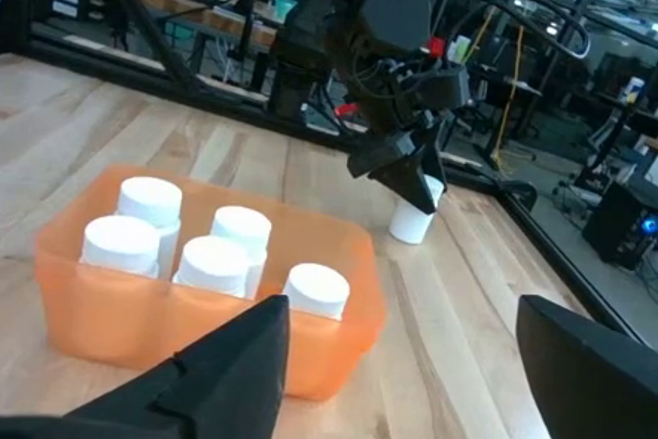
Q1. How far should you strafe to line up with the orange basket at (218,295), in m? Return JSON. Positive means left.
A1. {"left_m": 0.084}

